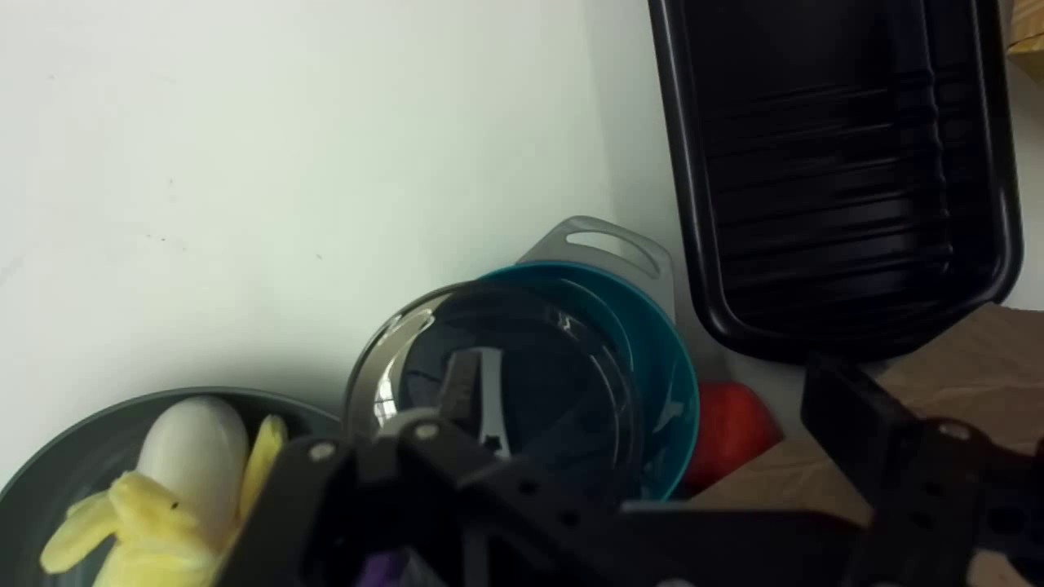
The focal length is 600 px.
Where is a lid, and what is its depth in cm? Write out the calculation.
Pixel: (552, 408)
Edge pixels: (367, 347), (638, 414)
Size in pixels = sqrt((638 - 367)**2 + (414 - 347)**2) = 279 px
True size ~ 10.2 cm
Depth = focal length * true size / size in pixels = 600 * 10.2 / 279 = 21.9 cm
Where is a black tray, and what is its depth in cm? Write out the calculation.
Pixel: (835, 99)
Edge pixels: (677, 188), (1013, 155)
Size in pixels = sqrt((1013 - 677)**2 + (188 - 155)**2) = 338 px
True size ~ 15.2 cm
Depth = focal length * true size / size in pixels = 600 * 15.2 / 338 = 27.0 cm
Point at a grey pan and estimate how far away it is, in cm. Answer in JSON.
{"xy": [74, 467], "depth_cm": 29.6}
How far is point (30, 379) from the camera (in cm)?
31.2
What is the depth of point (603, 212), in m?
0.301
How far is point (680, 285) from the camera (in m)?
0.303
